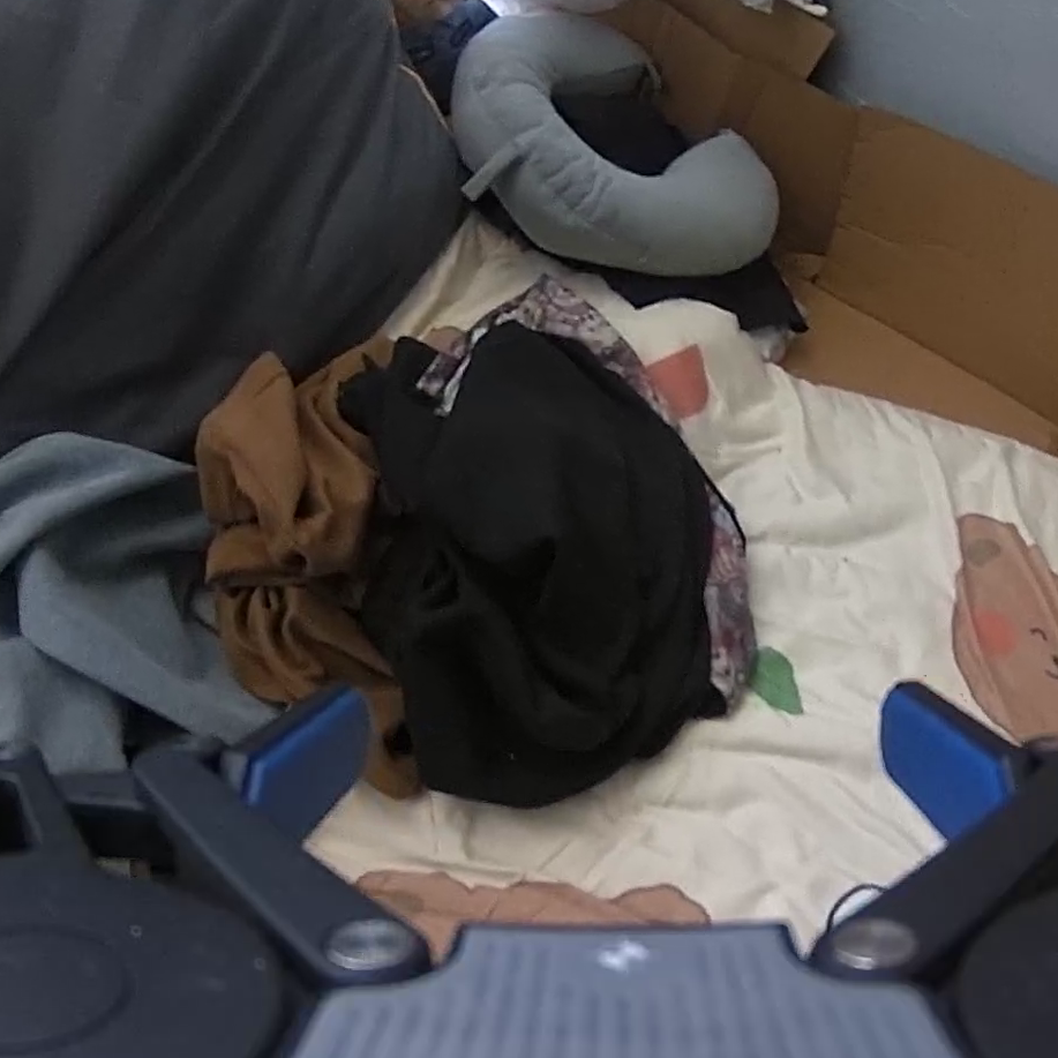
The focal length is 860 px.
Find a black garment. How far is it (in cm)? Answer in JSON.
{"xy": [538, 565], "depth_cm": 43.6}
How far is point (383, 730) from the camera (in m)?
0.441
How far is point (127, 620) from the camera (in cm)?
41.6
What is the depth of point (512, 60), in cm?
63.0
